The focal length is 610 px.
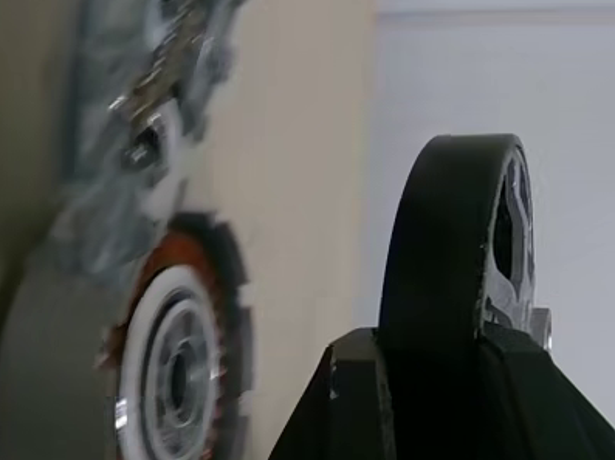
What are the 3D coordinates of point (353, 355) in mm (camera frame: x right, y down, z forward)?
(7, 18, 86)

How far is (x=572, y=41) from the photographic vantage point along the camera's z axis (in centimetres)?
89.9

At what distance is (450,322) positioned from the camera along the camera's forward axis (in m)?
0.087

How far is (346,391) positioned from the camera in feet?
0.248

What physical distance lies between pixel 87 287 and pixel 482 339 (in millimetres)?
75

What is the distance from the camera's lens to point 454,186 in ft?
0.325

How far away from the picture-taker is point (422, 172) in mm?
103

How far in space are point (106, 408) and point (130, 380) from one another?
0.012 metres

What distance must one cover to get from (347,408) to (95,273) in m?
0.067

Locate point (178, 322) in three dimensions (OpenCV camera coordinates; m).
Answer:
(-0.032, 0.023, 0.153)

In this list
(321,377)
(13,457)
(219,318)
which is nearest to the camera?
(321,377)

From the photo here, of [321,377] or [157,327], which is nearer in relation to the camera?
[321,377]

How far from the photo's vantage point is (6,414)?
0.373 ft

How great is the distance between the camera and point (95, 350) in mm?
114

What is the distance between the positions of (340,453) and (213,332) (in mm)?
116

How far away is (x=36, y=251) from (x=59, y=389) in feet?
0.095

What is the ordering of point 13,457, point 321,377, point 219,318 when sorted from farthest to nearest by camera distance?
point 219,318 > point 13,457 > point 321,377

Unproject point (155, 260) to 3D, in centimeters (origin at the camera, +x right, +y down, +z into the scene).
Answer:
(-3.4, 0.7, 14.2)

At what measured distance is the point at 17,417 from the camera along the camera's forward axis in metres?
0.113

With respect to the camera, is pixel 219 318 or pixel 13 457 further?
pixel 219 318

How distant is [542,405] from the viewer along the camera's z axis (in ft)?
0.228

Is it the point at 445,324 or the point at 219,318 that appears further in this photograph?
the point at 219,318

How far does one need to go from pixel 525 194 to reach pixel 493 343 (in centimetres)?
5.9
